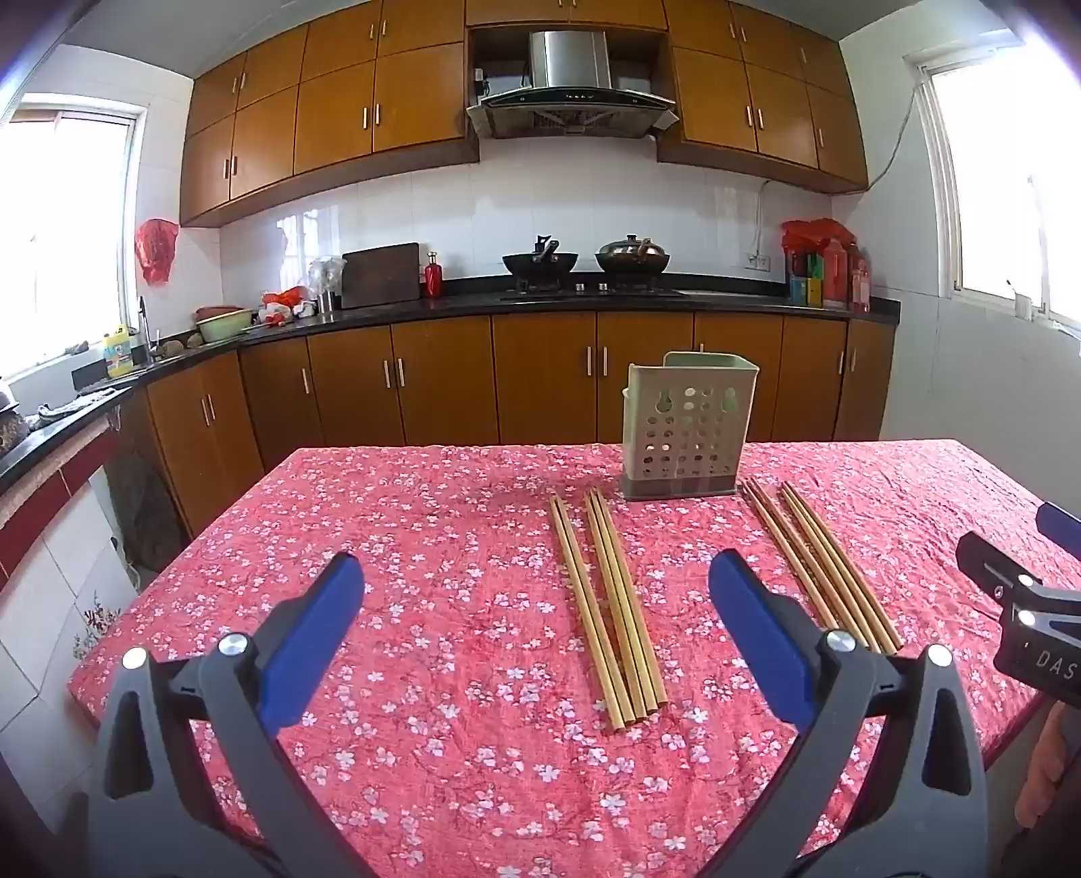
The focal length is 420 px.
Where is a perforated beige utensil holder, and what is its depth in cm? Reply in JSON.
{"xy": [688, 406], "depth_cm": 39.0}
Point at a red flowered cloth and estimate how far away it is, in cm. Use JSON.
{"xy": [456, 742], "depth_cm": 18.6}
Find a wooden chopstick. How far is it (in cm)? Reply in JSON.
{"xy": [598, 498], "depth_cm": 43.2}
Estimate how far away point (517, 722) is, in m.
0.200
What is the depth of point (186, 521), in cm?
110.8
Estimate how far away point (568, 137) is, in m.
1.673
